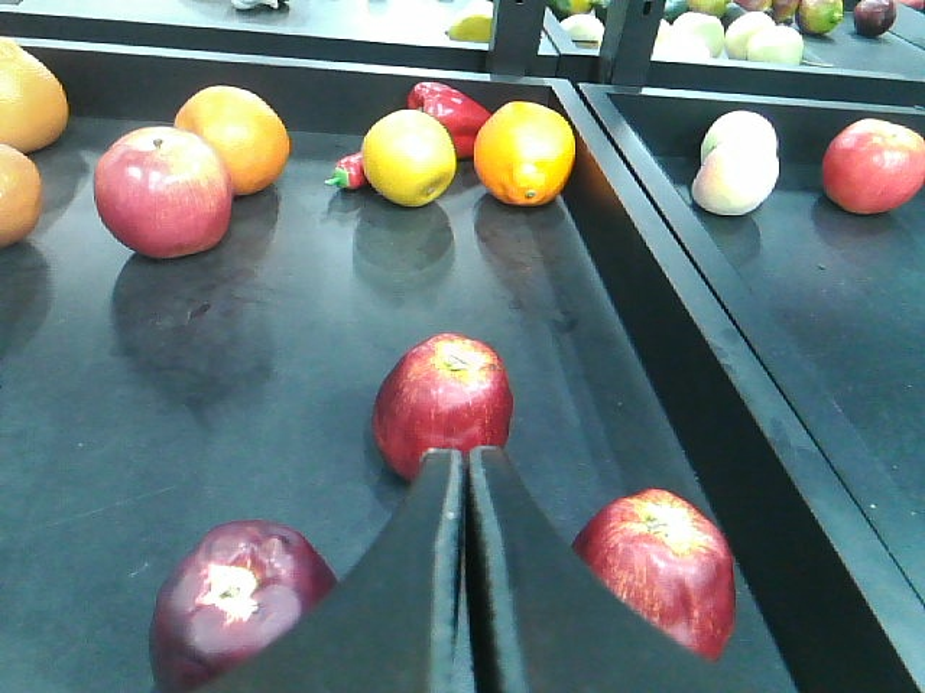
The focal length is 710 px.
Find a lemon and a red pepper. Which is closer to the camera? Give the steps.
Lemon: at (409, 152), depth ≈ 61.5 cm
Red pepper: at (460, 114), depth ≈ 72.4 cm
Compare the depths: 61.5 < 72.4
Closer to the camera: lemon
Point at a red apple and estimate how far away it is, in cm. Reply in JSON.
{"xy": [651, 545], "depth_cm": 29.4}
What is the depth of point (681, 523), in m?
0.302
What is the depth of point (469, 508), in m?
0.103
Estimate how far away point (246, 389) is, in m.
0.453
